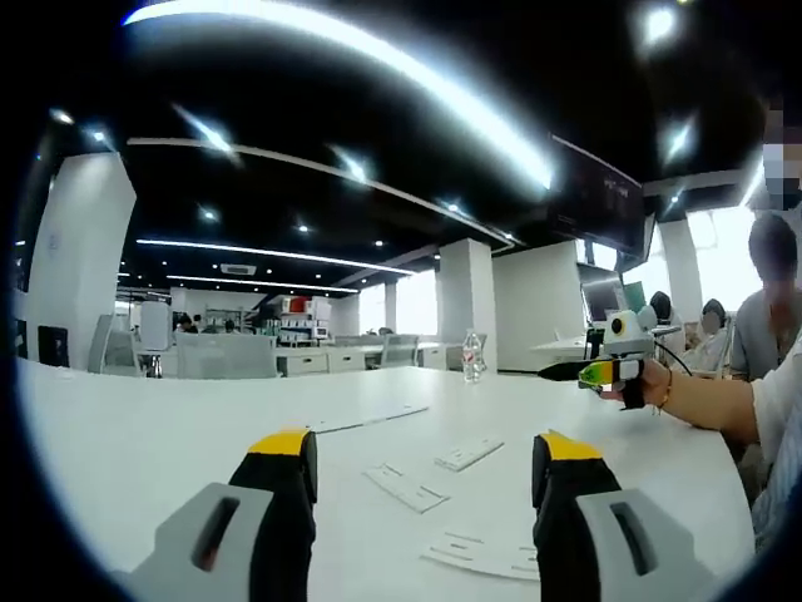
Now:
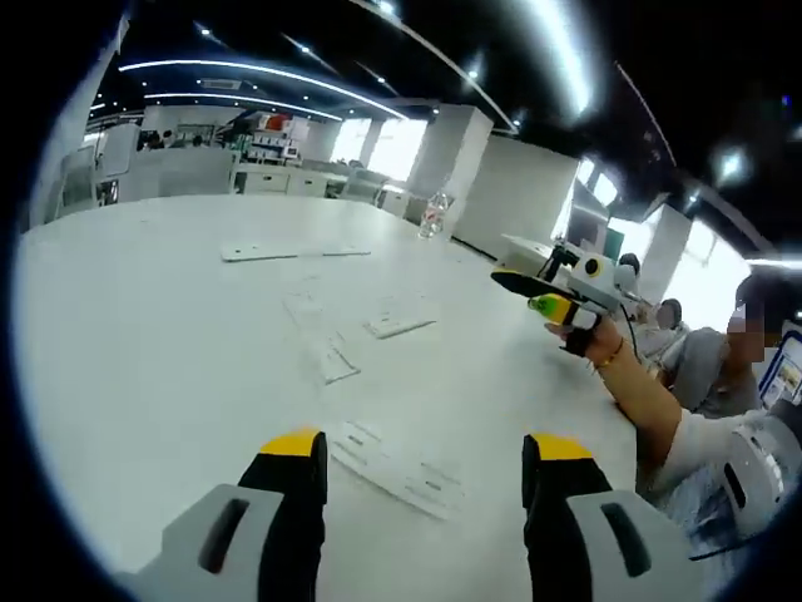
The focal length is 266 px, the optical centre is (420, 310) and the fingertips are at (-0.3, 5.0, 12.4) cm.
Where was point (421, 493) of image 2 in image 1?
[528, 568]
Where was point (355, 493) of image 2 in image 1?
[472, 584]
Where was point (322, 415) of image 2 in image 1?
[422, 535]
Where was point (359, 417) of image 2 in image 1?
[457, 529]
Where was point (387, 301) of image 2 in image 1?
[455, 440]
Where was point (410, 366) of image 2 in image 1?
[492, 483]
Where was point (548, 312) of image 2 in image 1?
[596, 379]
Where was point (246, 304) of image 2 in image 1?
[327, 466]
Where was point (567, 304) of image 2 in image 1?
[609, 364]
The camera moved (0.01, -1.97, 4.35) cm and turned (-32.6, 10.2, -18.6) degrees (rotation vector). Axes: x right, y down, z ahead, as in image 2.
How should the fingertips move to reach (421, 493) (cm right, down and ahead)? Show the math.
Match in image 1: (528, 568)
Lens distortion: too large to triangulate
Depth ≈ 14.4 cm
Right of the camera ≈ 0.1 cm
Down from the camera ≈ 12.0 cm
Offset = (right, down, depth) - fingertips = (0.1, 12.0, 14.4) - (-0.3, 5.0, 12.4) = (0.4, 7.0, 2.0) cm
Between the fingers? no
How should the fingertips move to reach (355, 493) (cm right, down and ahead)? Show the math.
Match in image 1: (472, 584)
Lens distortion: too large to triangulate
Depth ≈ 13.0 cm
Right of the camera ≈ -4.0 cm
Down from the camera ≈ 11.1 cm
Offset = (right, down, depth) - fingertips = (-4.0, 11.1, 13.0) - (-0.3, 5.0, 12.4) = (-3.7, 6.1, 0.6) cm
Between the fingers? no
